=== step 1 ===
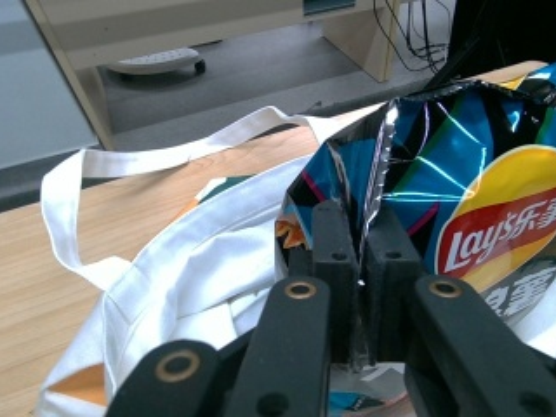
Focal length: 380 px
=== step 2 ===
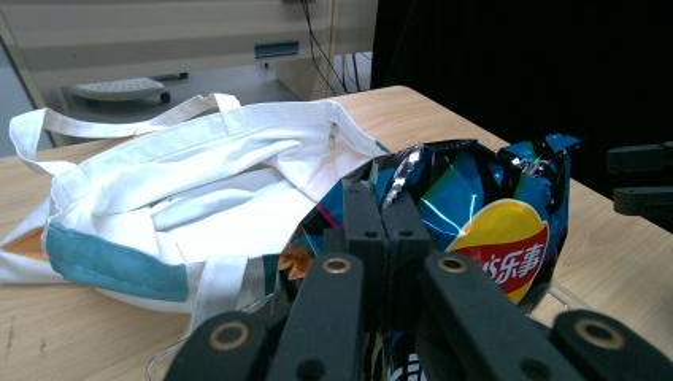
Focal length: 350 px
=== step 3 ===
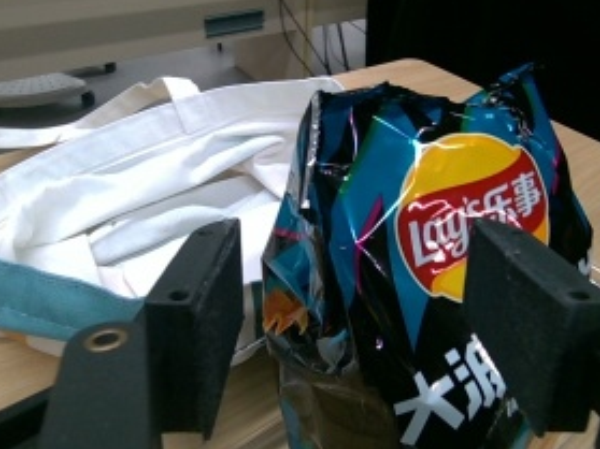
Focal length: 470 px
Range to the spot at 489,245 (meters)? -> 0.091 m
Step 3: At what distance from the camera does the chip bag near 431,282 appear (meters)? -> 0.129 m
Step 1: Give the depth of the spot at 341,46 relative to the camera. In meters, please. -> 1.915 m
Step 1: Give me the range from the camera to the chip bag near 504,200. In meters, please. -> 0.110 m
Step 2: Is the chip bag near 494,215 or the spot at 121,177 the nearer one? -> The chip bag near 494,215
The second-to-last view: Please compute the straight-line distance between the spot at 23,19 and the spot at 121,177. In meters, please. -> 1.186 m
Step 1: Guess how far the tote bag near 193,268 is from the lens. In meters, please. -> 0.262 m
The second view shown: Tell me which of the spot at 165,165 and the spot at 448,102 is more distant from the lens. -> The spot at 448,102
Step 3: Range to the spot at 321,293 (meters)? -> 0.132 m
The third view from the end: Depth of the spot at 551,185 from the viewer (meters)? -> 0.117 m
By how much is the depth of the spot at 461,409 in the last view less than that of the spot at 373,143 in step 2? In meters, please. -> 0.210 m
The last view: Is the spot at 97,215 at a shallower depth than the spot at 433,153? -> No
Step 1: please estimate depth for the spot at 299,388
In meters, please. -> 0.050 m
